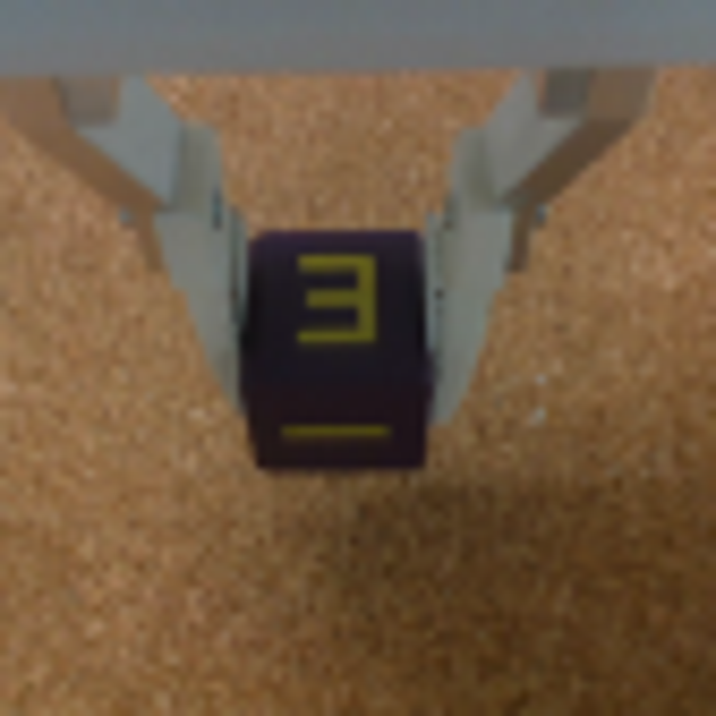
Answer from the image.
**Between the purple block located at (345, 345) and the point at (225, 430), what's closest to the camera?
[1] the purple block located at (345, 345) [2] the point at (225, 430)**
1

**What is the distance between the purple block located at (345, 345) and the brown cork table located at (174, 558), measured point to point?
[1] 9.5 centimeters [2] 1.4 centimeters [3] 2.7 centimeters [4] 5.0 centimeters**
1

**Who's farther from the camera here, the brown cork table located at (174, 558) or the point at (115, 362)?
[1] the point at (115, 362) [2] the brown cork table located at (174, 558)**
1

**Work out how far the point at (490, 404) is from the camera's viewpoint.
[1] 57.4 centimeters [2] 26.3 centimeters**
2

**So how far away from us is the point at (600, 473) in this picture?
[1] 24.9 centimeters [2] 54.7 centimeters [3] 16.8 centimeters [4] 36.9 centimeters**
1

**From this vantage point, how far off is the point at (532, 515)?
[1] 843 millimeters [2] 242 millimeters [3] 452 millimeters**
2

